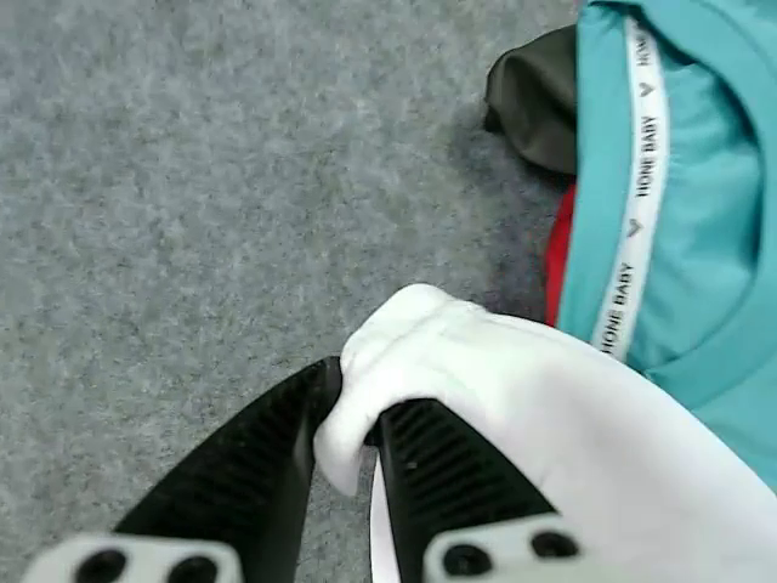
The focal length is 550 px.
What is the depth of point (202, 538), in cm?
7.8
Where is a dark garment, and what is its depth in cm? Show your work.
Pixel: (536, 103)
Edges: (530, 43), (531, 162)
Apparent span = sqrt((531 - 530)**2 + (162 - 43)**2) = 119 px
Physical span ~ 4.0 cm
Depth = focal length * physical span / apparent span = 550 * 4.0 / 119 = 18.5 cm
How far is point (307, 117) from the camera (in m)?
0.212
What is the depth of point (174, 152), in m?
0.206
